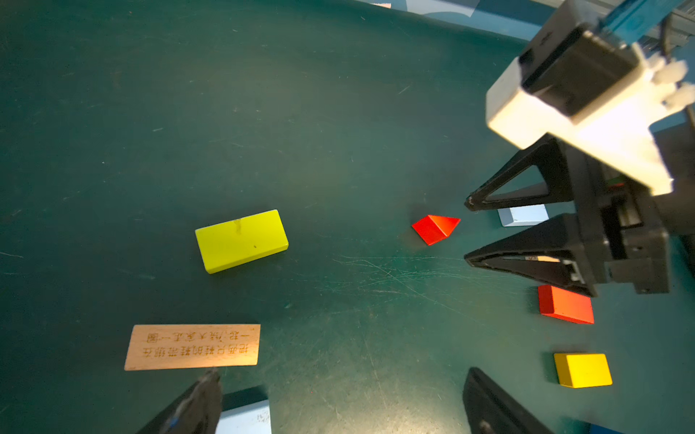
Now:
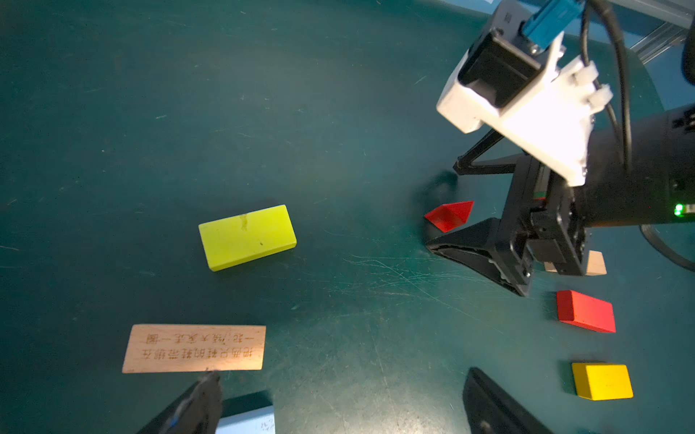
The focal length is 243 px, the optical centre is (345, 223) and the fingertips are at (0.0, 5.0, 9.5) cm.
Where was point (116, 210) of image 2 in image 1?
[116, 218]
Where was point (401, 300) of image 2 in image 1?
[389, 297]
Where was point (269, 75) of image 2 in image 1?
[260, 88]
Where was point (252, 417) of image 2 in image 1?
[248, 410]
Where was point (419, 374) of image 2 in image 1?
[408, 367]
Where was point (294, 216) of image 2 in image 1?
[285, 220]
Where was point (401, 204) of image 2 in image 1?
[388, 207]
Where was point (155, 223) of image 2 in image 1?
[153, 229]
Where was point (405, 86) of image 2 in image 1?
[391, 96]
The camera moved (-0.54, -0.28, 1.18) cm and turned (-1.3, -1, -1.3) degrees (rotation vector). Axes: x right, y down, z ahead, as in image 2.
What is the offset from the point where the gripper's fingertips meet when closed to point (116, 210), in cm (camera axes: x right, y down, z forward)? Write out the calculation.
In image 1: (116, 218)
Lens distortion: small
With the camera's turn undone = (116, 218) rotated by (1.3, 1, 1.3) degrees = (124, 208)
Parallax in x = 124 − 116 = 8 px, too small to triangulate
Estimated depth ≈ 16.0 cm
Right of the camera = (x − centre x) × depth / focal length = (116 − 345) × 16.0 / 243 = -15.1 cm
Down from the camera = (y − centre y) × depth / focal length = (210 − 223) × 16.0 / 243 = -0.9 cm
From the fingertips = (right, down, depth) − fingertips = (-15.1, -0.9, 16.0) − (0.0, 5.0, 9.5) = (-15.1, -5.9, 6.5) cm
Is that point where the fingertips would close? no
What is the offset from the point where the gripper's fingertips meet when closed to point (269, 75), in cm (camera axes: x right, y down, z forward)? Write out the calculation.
In image 1: (260, 88)
Lens distortion: small
With the camera's turn undone = (260, 88) rotated by (1.3, 1, 1.3) degrees = (267, 80)
Parallax in y = 80 − 75 = 5 px, too small to triangulate
Estimated depth ≈ 21.7 cm
Right of the camera ≈ -6.8 cm
Down from the camera ≈ -12.4 cm
From the fingertips = (right, down, depth) − fingertips = (-6.8, -12.4, 21.7) − (0.0, 5.0, 9.5) = (-6.8, -17.4, 12.2) cm
Is that point where the fingertips would close? no
